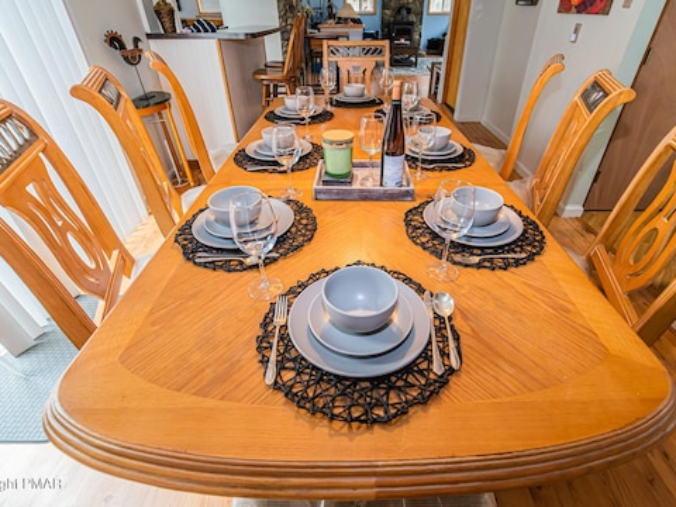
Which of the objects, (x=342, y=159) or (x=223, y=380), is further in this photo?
(x=342, y=159)

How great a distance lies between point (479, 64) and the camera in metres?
3.79

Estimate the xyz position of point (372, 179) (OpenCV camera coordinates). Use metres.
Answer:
(0.11, -0.23, 1.10)

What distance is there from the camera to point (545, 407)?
0.50 m

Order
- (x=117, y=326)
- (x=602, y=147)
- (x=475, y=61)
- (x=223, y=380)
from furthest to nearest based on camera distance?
(x=475, y=61) → (x=602, y=147) → (x=117, y=326) → (x=223, y=380)

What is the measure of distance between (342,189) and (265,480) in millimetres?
753

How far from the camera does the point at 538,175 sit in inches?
57.7

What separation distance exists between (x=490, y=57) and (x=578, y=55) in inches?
69.2

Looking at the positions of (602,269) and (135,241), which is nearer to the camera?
(602,269)

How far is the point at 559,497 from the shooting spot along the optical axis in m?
1.09

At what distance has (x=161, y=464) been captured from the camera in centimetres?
48

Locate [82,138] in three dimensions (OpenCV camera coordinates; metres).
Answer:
(-1.39, -0.63, 2.02)

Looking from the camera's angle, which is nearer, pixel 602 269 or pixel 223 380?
pixel 223 380

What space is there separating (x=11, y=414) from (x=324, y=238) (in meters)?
1.45

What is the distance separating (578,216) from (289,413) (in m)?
2.65

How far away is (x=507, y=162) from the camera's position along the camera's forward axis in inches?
62.1

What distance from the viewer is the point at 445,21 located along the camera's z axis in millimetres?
9589

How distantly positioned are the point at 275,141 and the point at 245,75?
2.82 meters

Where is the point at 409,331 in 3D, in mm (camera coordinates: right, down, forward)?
(121, 130, 578)

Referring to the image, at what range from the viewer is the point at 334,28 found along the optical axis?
277 inches

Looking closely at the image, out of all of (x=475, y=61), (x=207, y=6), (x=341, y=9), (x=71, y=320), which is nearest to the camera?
(x=71, y=320)

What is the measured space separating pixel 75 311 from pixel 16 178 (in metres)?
0.34

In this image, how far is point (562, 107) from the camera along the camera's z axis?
2358 millimetres
